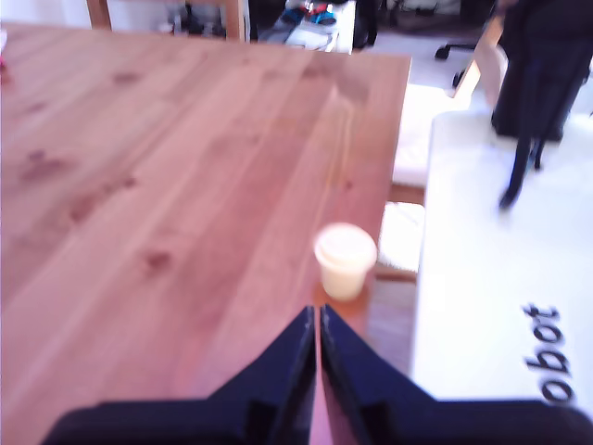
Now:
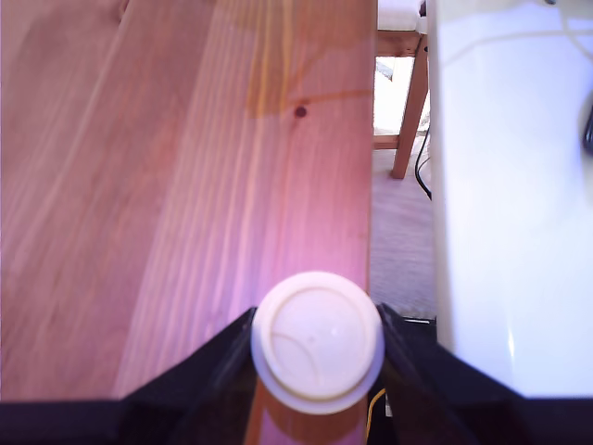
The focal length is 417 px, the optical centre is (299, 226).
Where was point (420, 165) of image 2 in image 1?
hidden
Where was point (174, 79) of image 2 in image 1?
[284, 168]
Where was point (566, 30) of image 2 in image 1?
[499, 158]
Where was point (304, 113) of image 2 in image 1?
[351, 187]
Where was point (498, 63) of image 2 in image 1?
[458, 170]
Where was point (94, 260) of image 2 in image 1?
[237, 235]
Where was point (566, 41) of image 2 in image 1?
[498, 162]
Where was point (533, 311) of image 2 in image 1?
[463, 272]
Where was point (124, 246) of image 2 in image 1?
[252, 232]
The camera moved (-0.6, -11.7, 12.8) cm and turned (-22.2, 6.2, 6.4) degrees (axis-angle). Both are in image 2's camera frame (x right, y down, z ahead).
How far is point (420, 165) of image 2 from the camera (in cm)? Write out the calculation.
Same point in image 1: hidden, so can't triangulate
Depth ≈ 100.6 cm
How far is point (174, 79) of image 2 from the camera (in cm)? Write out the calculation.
Same point in image 1: (284, 168)
Lens distortion: small
Corrected for the turn = (284, 168) rotated by (22.2, -6.2, -6.4) degrees = (215, -12)
Parallax in y = -12 - 79 = -91 px
Pixels from centre = -12 - 226 = -238 px
Depth = (focal length · move down - pixels from centre · move ahead) / parallax = (417 · (-11.7) - (-238) · 12.8) / (-91) = (-4878.9 - (-3046.4)) / (-91) = -1832.5 / (-91) = 20.1 cm
